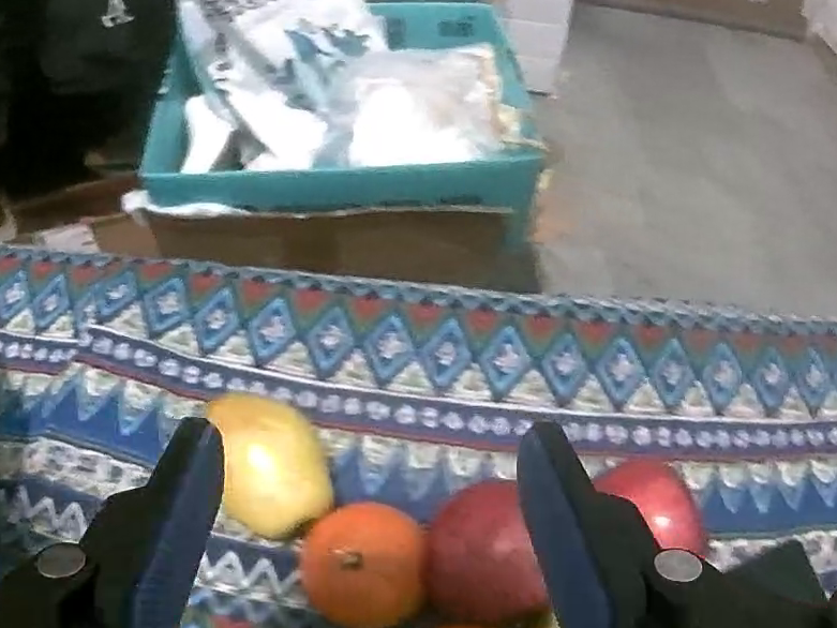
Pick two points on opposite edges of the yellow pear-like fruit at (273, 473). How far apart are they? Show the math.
True span ≈ 7.3 cm
Endpoints: (258, 396), (287, 539)
Apparent span = √((287 − 258)² + (539 − 396)²) = 146 px
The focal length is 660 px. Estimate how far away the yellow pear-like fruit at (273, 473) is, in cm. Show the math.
Depth = focal length × true span ÷ apparent span = 660 × 7.3 ÷ 146 = 33.0 cm
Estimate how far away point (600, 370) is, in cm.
38.3
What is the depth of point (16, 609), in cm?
6.4
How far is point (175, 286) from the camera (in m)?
0.415
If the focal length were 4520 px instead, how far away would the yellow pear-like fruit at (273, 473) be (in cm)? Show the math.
Depth = focal length × true span ÷ apparent span = 4520 × 7.3 ÷ 146 = 226.0 cm
